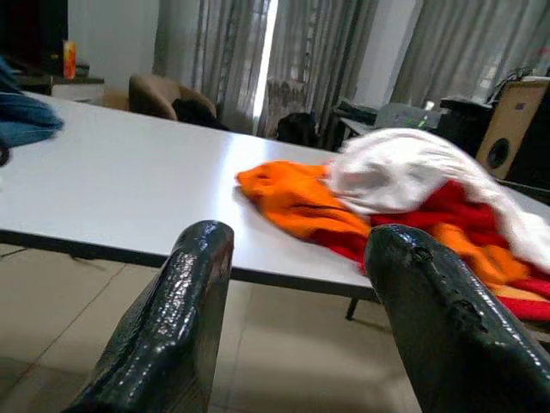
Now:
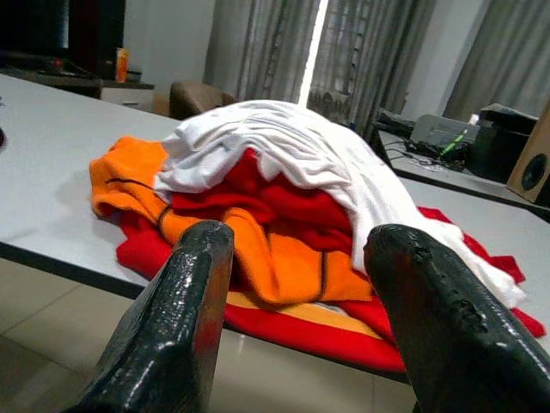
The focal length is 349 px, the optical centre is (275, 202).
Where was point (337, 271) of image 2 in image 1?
[502, 260]
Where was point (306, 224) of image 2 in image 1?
[476, 229]
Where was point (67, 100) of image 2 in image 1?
[104, 115]
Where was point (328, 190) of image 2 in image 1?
[489, 202]
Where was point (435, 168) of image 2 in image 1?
hidden
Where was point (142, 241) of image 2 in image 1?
hidden
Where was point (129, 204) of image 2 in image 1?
[346, 228]
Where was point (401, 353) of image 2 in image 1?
on the gripper
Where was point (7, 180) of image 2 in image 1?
[199, 214]
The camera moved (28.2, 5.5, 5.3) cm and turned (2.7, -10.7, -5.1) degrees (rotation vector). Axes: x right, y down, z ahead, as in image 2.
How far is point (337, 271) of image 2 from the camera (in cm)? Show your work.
In image 1: (502, 260)
Lens distortion: small
With the camera's turn undone = (502, 260) rotated by (-2.7, 10.7, 5.1) degrees = (604, 314)
Disparity in x = 604 − 337 = 267 px
Pixels from centre = 604 − 275 = 329 px
Depth = (focal length × move right − pixels from centre × move ahead) ÷ disparity = (349 × 28.2 − 329 × 5.3) ÷ 267 = (9841.8 − 1743.7) ÷ 267 = 8098.1 ÷ 267 = 30.3 cm
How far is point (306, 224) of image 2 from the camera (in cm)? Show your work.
In image 1: (476, 229)
Lens distortion: small
With the camera's turn undone = (476, 229) rotated by (-2.7, 10.7, 5.1) degrees = (572, 274)
Disparity in x = 572 − 306 = 266 px
Pixels from centre = 572 − 275 = 297 px
Depth = (focal length × move right − pixels from centre × move ahead) ÷ disparity = (349 × 28.2 − 297 × 5.3) ÷ 266 = (9841.8 − 1574.1) ÷ 266 = 8267.7 ÷ 266 = 31.1 cm
